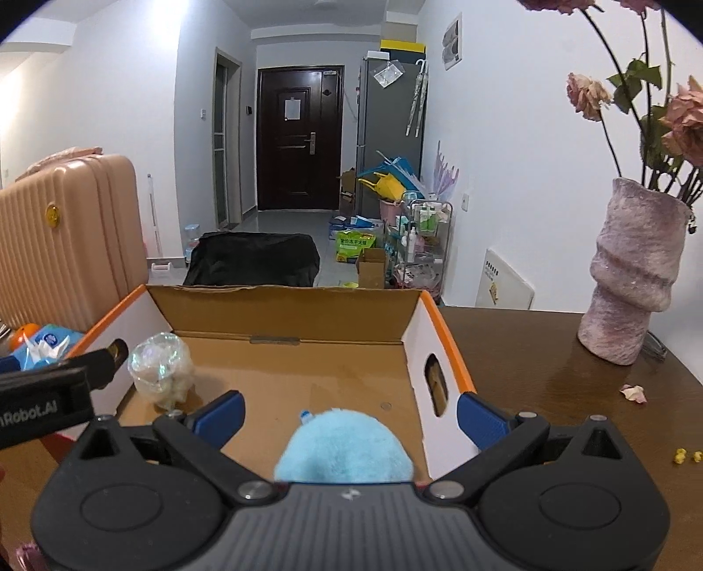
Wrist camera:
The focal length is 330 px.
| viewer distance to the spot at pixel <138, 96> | 175 cm |
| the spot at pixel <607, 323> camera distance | 34 cm |
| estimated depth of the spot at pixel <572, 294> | 73 cm |
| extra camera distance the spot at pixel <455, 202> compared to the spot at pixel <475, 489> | 167 cm |
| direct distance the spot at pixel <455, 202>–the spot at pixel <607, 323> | 156 cm |
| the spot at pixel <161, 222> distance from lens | 231 cm |
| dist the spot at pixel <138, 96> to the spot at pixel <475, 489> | 302 cm |
